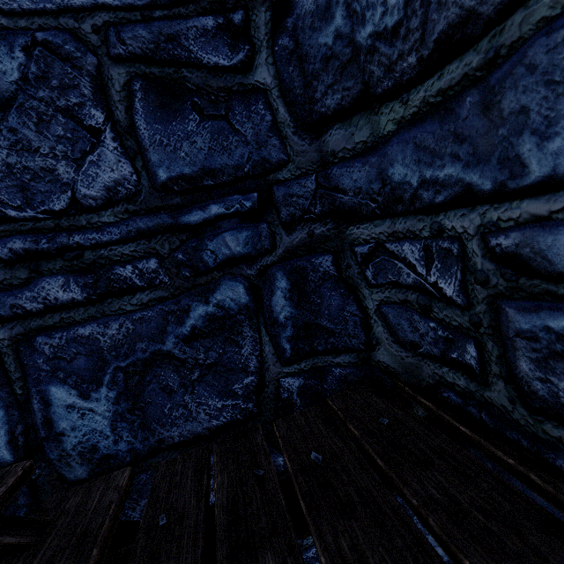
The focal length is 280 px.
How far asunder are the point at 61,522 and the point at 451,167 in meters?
1.84

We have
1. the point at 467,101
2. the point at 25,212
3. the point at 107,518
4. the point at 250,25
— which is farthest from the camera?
the point at 250,25

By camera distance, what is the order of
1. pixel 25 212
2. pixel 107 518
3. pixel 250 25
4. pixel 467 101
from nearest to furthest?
pixel 467 101
pixel 107 518
pixel 25 212
pixel 250 25

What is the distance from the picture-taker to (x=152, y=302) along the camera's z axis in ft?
4.66

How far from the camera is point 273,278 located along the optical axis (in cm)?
156

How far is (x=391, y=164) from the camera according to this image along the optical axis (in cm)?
115

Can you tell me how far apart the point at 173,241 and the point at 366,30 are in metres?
1.20

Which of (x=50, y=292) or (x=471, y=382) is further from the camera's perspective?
(x=50, y=292)

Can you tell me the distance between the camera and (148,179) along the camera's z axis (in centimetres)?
138

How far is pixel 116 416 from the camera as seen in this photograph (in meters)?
1.42

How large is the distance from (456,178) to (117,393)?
67.5 inches

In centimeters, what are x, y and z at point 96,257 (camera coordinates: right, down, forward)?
(-89, -12, 135)

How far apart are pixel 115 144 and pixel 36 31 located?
21.2 inches

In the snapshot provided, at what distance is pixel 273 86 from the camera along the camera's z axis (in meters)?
1.43

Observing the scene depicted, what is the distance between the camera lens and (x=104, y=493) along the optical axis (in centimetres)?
112

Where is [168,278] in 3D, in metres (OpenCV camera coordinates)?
(-0.57, -0.02, 1.43)

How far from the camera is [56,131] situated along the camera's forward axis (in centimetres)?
128

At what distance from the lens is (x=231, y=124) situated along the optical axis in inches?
57.1

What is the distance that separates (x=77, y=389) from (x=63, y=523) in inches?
20.9

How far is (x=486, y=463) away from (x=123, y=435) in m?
1.64

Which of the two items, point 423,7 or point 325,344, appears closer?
point 423,7

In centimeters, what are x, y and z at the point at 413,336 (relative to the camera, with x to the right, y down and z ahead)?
(62, 25, 132)

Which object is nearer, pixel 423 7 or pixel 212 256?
pixel 423 7
